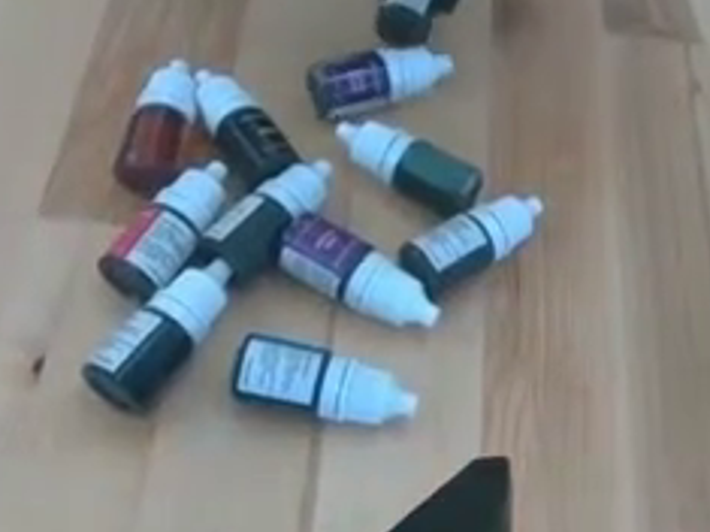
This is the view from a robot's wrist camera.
Prompt: How far is the spot at (x=370, y=116) from me, looking through this camera?
Response: 339 mm

Prompt: The spot at (x=243, y=379) — depth?
Response: 264 mm

Prompt: What distance is the spot at (x=158, y=439) from the camera at?
Response: 270 mm

Prompt: Next, the distance between the spot at (x=185, y=445) and the spot at (x=158, y=439).
Response: 7 mm

Prompt: Work out how far the spot at (x=364, y=403) is from the camera's viewpoint.
Response: 264 mm

